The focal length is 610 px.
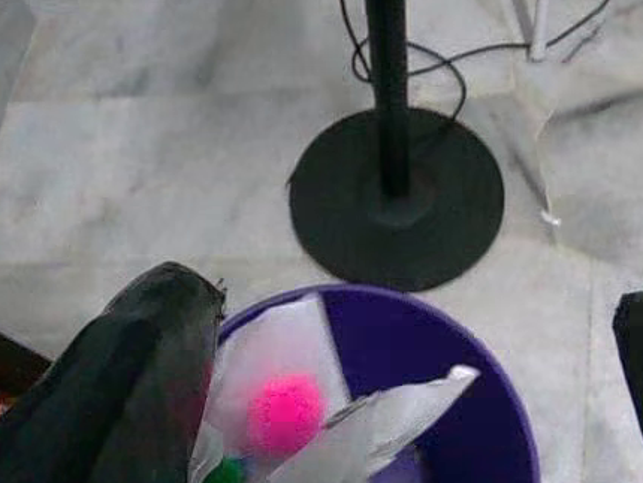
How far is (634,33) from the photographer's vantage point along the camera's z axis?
911 mm

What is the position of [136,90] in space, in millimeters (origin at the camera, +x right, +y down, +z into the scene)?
(-281, -230, 965)

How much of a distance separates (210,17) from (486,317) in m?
0.66

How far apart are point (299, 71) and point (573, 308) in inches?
20.89

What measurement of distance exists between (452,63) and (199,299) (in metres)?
0.90

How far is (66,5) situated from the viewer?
1065 mm

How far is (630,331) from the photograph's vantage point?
9.5cm

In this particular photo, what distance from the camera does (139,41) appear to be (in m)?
1.01

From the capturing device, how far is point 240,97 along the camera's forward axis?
934mm

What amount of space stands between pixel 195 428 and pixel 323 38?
36.96 inches

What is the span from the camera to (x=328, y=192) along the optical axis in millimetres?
833

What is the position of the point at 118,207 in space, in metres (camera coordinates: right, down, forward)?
(-0.283, -0.046, 0.876)

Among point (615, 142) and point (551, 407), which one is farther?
point (615, 142)

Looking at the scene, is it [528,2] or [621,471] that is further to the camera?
[528,2]

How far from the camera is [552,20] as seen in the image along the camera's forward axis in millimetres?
941

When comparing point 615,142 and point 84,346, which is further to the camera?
point 615,142

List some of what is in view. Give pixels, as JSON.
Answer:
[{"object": "clear plastic wrapper", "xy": [323, 474]}]

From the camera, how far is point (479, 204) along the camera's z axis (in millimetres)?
788
